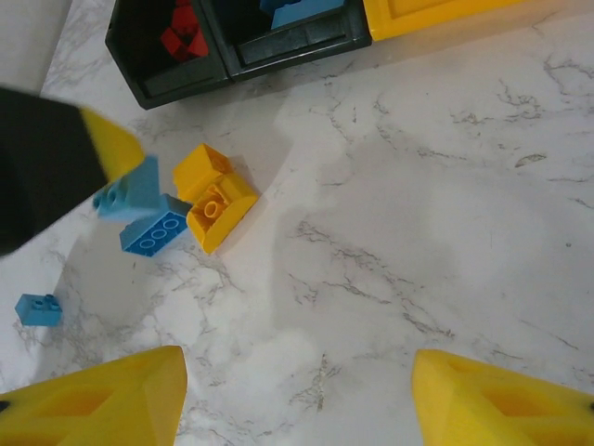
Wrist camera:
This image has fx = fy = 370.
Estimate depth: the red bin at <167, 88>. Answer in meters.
0.345

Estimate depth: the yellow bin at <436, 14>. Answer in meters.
0.218

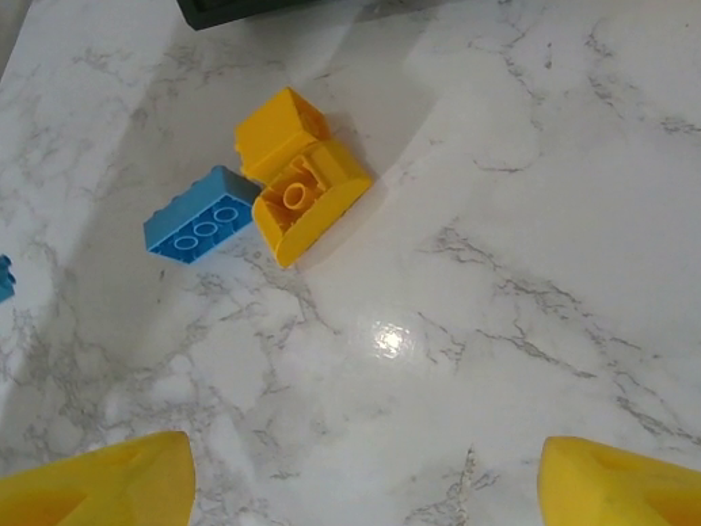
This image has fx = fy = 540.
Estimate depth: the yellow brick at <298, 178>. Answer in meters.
0.268

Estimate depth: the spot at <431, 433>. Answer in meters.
0.216

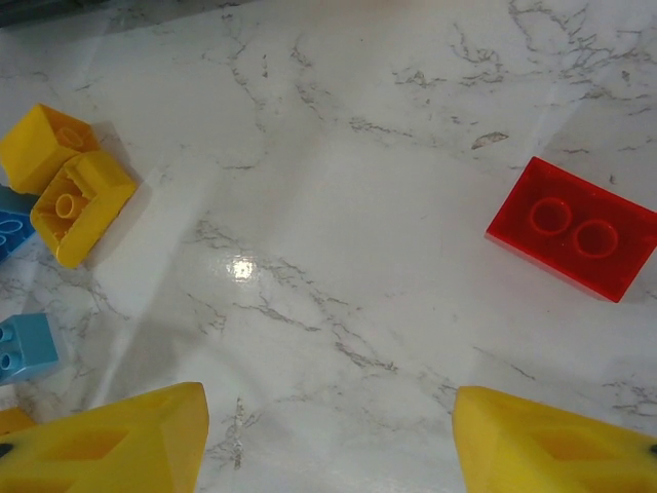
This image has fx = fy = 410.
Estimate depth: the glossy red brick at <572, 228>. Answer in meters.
0.140

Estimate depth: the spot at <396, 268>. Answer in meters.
0.179

